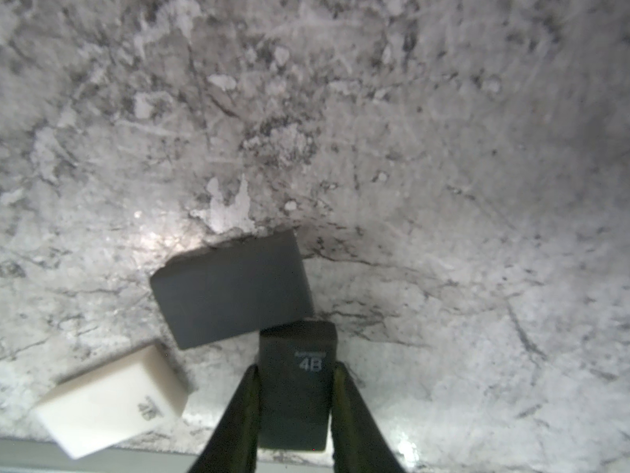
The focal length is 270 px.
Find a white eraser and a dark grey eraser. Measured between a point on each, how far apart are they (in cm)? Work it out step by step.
White eraser: pixel (110, 405), depth ≈ 9.0 cm
Dark grey eraser: pixel (225, 293), depth ≈ 7.8 cm
Difference across the image ≈ 5.7 cm
Depth difference = 9.0 − 7.8 = 1.2 cm
Distance = √(difference across the image² + depth difference²) = √(5.7² + 1.2²) = 5.8 cm
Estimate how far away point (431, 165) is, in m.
0.078
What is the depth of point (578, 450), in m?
0.109
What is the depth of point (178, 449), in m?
0.107
